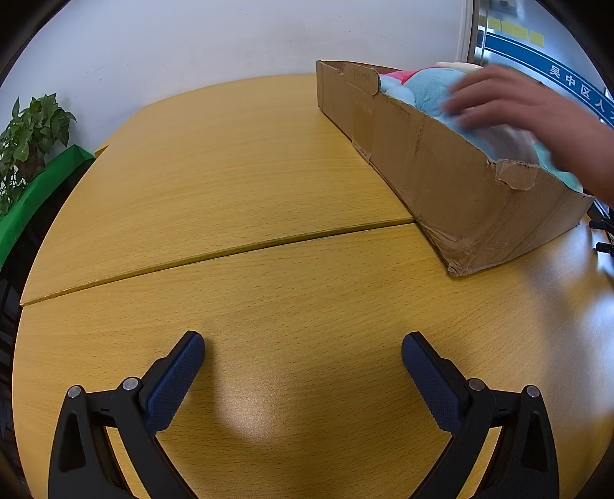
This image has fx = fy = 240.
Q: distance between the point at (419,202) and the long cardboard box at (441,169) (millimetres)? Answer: approx. 35 mm
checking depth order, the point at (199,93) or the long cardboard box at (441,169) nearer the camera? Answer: the long cardboard box at (441,169)
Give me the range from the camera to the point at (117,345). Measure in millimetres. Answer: approx. 101 mm
